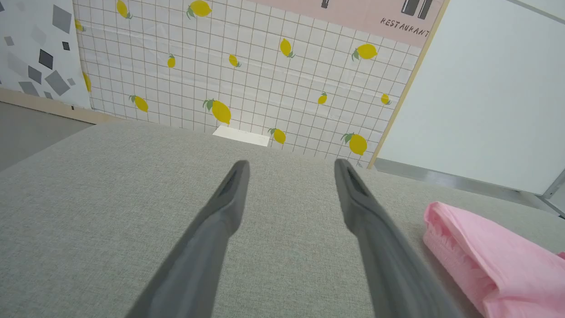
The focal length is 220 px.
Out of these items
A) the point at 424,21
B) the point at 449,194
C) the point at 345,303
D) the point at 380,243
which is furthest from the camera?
the point at 424,21

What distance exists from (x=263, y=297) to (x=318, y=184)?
195mm

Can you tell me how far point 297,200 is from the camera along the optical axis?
0.308 metres

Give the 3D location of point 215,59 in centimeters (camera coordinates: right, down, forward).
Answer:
(-25.0, -36.8, 80.5)

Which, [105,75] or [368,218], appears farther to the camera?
[105,75]

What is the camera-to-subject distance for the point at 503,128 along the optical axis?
41.05 inches

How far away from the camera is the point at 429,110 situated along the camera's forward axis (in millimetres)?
1024

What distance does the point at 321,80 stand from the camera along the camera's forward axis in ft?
2.697

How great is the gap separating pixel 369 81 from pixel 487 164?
897 millimetres

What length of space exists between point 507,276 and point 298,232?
20.2 centimetres

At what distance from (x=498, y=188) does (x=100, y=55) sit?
2062 millimetres

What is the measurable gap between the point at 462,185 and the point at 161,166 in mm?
1493

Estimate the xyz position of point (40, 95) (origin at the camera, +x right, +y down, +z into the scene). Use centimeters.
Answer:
(-108.6, -28.1, 92.9)

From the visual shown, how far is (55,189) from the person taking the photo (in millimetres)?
246

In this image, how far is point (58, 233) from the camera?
0.663ft

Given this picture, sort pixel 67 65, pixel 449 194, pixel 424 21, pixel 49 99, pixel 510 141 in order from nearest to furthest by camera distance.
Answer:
pixel 449 194 → pixel 424 21 → pixel 67 65 → pixel 49 99 → pixel 510 141

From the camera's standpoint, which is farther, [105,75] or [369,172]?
[105,75]

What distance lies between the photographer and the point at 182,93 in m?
0.882

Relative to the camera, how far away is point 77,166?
0.285 m

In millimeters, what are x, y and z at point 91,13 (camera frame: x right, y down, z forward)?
(-685, -520, 741)

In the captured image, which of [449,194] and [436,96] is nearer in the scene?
[449,194]

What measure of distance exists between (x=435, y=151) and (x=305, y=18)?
3.042 feet

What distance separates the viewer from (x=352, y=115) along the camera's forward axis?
0.880 meters
